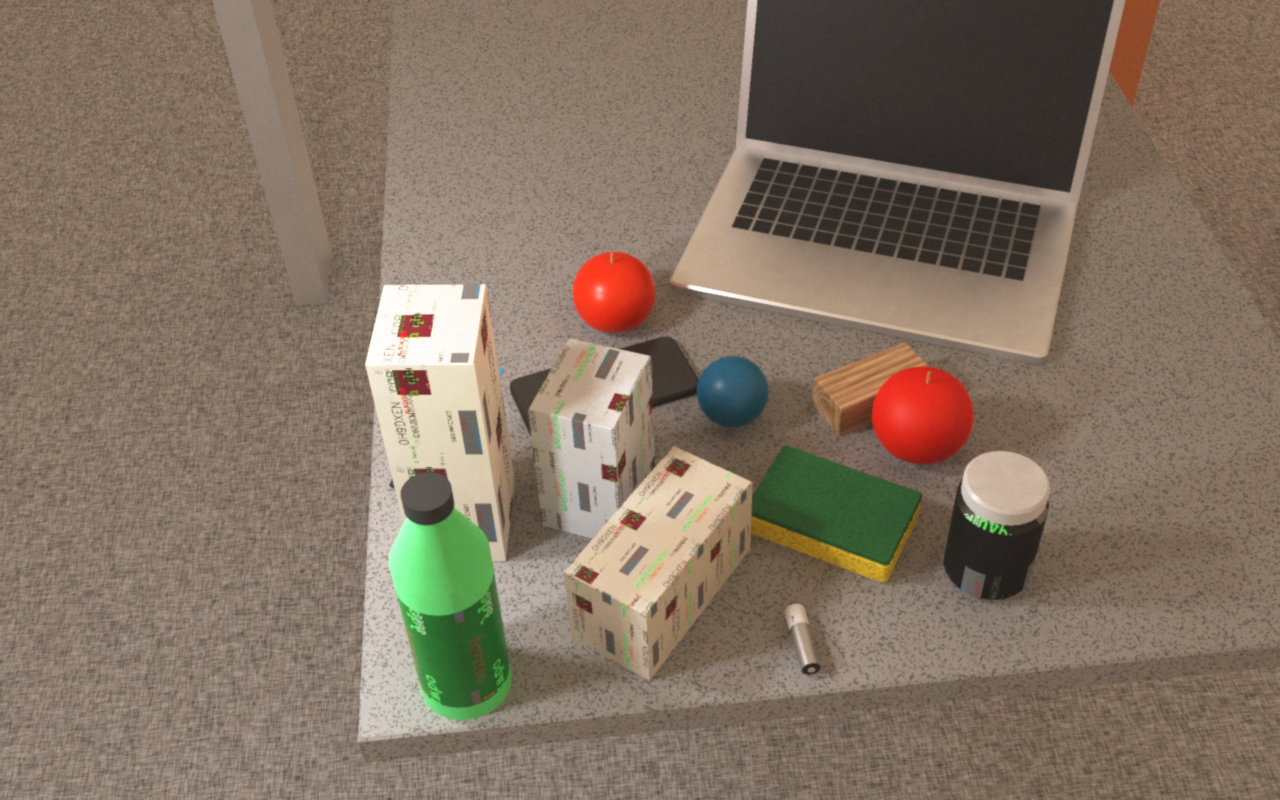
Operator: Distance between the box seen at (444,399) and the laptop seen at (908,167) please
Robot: 0.60 meters
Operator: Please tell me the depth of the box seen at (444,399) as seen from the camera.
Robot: 0.90 meters
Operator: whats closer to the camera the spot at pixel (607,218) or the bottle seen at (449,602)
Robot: the bottle seen at (449,602)
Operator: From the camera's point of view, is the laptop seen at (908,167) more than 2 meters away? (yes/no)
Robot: no
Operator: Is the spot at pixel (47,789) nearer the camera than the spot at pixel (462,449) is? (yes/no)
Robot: no
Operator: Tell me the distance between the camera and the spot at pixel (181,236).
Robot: 2.68 meters
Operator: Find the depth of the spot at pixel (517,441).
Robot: 1.11 meters
